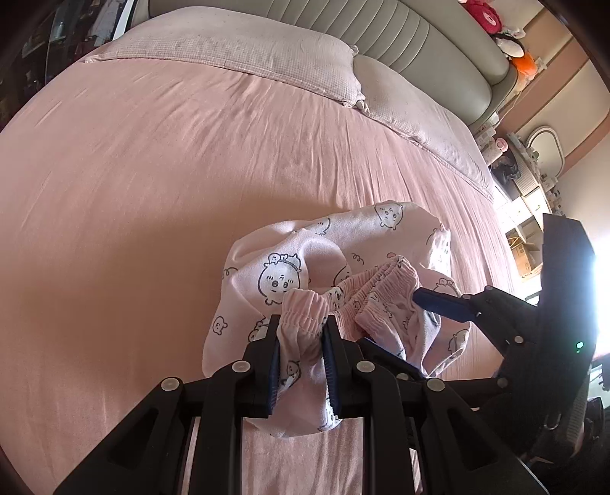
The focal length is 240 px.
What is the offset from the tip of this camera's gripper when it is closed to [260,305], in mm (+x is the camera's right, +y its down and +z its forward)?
(-26, -4, 19)

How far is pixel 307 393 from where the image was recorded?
0.353ft

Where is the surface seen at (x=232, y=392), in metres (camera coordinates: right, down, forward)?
(-0.022, 0.043, 0.063)

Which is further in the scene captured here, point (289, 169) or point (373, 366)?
point (289, 169)

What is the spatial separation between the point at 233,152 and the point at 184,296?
18.2 centimetres

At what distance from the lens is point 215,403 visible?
5.8cm

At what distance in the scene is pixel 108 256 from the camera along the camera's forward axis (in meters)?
0.15

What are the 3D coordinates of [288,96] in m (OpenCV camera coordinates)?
(-0.024, -0.313, 0.371)

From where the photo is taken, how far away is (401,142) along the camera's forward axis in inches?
19.20

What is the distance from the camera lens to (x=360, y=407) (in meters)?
0.07

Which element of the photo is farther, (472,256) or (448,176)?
(448,176)

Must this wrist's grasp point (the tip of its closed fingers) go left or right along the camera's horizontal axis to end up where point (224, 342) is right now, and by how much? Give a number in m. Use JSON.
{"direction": "left", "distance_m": 0.048}

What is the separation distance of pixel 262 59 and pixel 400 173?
14.91 inches

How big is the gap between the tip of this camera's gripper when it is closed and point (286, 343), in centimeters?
3.4

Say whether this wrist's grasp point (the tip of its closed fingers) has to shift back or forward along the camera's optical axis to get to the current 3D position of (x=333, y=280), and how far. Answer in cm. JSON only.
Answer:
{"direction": "forward", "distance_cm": 7.0}

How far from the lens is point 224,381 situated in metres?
0.07

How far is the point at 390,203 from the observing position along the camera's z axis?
0.23 m

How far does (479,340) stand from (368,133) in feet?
1.50

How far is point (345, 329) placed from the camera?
157 millimetres

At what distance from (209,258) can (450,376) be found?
341 millimetres

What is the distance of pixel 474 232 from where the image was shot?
1.482ft

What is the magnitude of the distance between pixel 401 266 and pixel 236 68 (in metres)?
0.49

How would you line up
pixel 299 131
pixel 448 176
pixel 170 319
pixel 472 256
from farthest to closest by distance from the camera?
pixel 448 176
pixel 472 256
pixel 299 131
pixel 170 319

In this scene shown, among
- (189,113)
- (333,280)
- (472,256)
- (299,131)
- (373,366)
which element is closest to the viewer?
(373,366)

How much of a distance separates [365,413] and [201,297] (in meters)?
0.15

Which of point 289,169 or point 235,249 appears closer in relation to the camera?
point 235,249

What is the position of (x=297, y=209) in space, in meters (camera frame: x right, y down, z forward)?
(-0.004, -0.053, 0.254)
